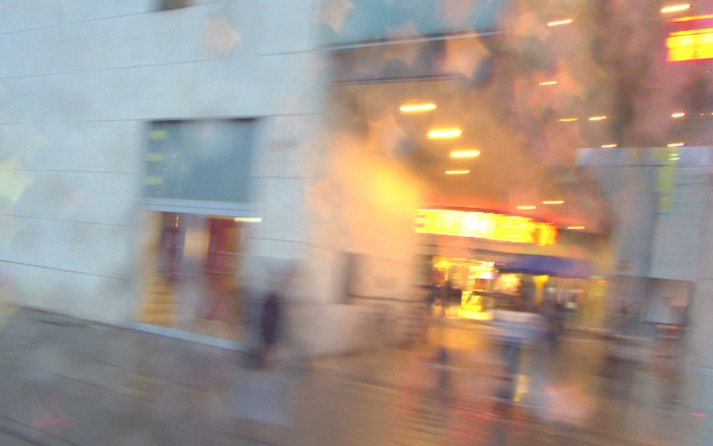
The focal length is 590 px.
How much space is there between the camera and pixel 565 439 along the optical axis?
6.66 meters

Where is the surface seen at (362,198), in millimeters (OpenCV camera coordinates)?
(92, -408, 10821)

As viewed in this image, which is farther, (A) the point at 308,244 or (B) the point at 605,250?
(B) the point at 605,250

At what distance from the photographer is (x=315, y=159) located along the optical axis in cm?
904

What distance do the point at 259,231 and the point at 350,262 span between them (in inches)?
82.8

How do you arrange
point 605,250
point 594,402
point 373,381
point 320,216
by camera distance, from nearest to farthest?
point 373,381 → point 320,216 → point 594,402 → point 605,250

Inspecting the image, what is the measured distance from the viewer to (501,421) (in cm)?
715

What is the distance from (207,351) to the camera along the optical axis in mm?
8913

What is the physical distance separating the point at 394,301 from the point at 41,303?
7259 millimetres

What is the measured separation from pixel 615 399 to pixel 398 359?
3728 millimetres

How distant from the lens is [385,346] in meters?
11.6

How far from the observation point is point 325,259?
959cm

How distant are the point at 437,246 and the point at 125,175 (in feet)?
45.9

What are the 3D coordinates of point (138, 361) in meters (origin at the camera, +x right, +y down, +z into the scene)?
(-2.95, 1.78, 7.57)

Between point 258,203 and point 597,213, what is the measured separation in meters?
15.7

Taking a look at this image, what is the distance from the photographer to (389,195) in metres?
12.0

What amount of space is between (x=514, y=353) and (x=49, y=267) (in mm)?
8607

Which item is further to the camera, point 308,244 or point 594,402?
point 594,402

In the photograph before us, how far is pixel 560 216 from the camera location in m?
21.7

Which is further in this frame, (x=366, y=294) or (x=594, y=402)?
(x=366, y=294)

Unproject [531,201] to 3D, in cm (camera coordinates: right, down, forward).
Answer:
(524, -58, 1889)

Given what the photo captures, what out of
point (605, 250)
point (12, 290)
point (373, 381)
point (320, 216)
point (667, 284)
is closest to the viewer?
point (373, 381)

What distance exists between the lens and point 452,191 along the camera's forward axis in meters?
18.3
